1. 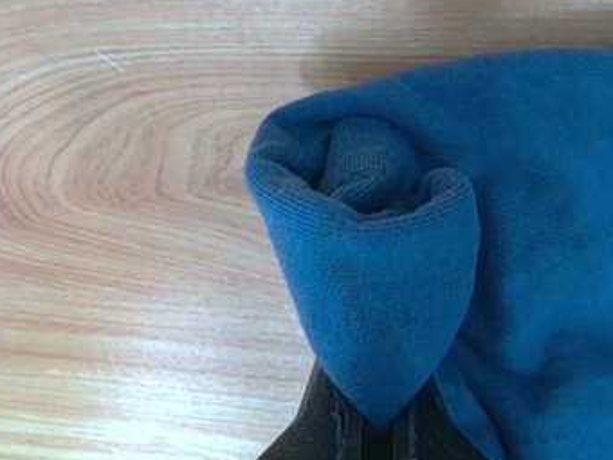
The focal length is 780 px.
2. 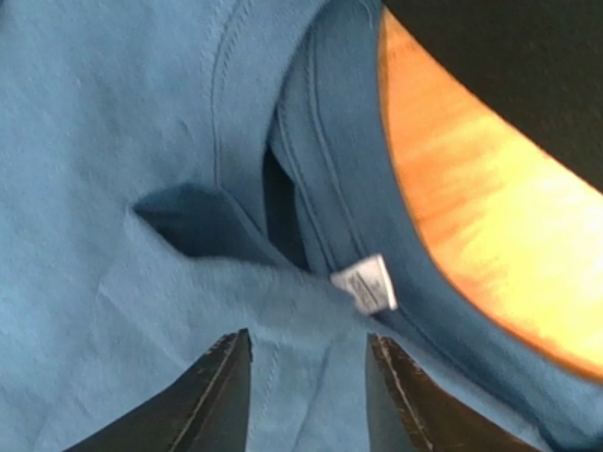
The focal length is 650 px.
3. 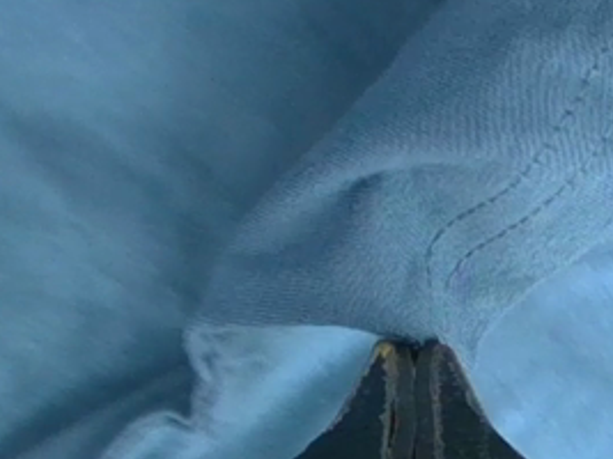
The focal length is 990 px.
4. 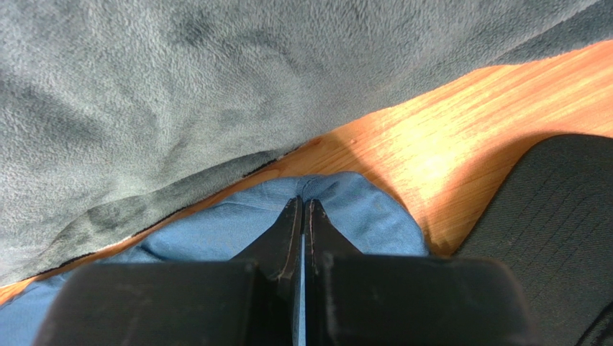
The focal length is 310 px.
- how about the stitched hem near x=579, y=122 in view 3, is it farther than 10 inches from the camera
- No.
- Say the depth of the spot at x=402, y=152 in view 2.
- 6.8 inches.
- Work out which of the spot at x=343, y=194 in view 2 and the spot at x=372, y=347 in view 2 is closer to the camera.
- The spot at x=372, y=347 in view 2.
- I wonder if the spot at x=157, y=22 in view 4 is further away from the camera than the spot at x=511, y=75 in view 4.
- No.
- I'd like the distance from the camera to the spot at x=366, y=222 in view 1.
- 4.6 inches.
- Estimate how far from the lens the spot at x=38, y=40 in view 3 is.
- 6.6 inches.
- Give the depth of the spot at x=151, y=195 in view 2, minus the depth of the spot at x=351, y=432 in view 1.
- 3.0 inches.
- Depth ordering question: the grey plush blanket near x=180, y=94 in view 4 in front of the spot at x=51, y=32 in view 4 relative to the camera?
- No.
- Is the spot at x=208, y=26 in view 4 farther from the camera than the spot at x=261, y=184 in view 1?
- No.
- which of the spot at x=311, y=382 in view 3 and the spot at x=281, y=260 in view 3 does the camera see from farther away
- The spot at x=311, y=382 in view 3.
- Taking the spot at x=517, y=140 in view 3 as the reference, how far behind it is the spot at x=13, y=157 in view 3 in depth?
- 1.2 inches.
